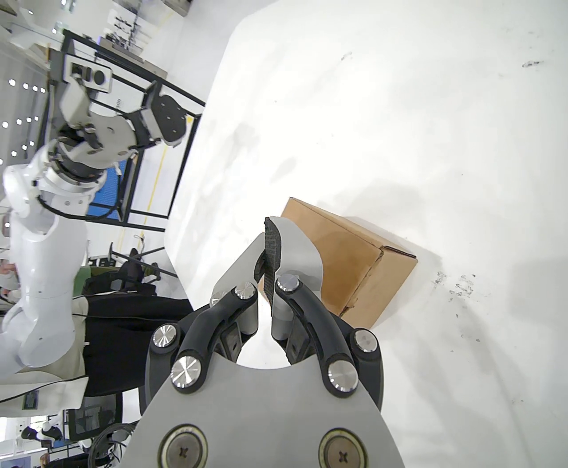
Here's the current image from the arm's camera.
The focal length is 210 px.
(1) Give the depth of the point at column 242, row 456 relative to the camera. [mm]
Solution: 44 mm.
(2) checking depth order, the point at column 67, row 159 or the point at column 48, row 239 nearer the camera?
Solution: The point at column 67, row 159.
(3) How far away does the point at column 279, row 314 sit from the point where this was shot? [mm]
Solution: 85 mm.
(4) Is the gap between the camera and the point at column 66, row 243 smaller than 500 mm?
Solution: Yes.
(5) Report the depth value at the point at column 411, row 416. [mm]
Solution: 149 mm.
(6) From where this photo was taken, how far away is the point at column 203, row 422? [mm]
Solution: 49 mm.
(7) I'd like to know the distance between the point at column 66, row 243 and the point at column 242, row 456. [mm]
Solution: 420 mm.
